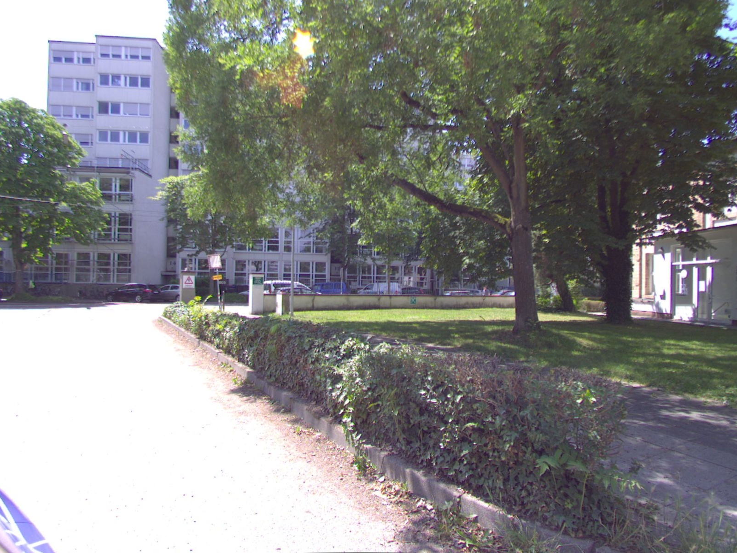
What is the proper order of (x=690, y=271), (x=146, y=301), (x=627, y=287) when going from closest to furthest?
(x=627, y=287) < (x=690, y=271) < (x=146, y=301)

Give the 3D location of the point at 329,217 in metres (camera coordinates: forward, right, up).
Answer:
(16.67, -1.43, 2.07)

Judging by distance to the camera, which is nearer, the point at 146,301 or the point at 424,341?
the point at 424,341

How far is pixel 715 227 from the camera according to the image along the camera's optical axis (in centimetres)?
2107

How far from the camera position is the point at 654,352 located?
878 cm

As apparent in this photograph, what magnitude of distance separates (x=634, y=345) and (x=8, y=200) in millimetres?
36114

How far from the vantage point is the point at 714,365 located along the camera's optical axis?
7.29 m

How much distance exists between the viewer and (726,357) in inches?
317

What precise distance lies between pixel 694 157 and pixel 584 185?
2890 millimetres

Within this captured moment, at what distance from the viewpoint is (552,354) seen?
825 centimetres

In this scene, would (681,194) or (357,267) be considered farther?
(357,267)

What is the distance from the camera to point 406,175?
12912mm

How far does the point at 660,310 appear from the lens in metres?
21.7

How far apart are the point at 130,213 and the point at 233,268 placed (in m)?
12.5

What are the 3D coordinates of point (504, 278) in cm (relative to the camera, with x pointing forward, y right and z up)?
(1447, 427, -6)

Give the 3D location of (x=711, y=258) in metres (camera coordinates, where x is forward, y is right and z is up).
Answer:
(21.27, 15.78, 0.80)

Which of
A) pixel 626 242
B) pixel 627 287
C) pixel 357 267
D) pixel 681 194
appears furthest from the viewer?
pixel 357 267

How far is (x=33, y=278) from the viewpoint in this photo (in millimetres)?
40629

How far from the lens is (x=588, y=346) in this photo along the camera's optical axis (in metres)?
9.63

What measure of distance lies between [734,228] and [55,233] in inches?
1765

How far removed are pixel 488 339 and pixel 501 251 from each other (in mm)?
5211

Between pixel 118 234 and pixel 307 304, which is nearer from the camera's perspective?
pixel 307 304

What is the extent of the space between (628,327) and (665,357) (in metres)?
6.80
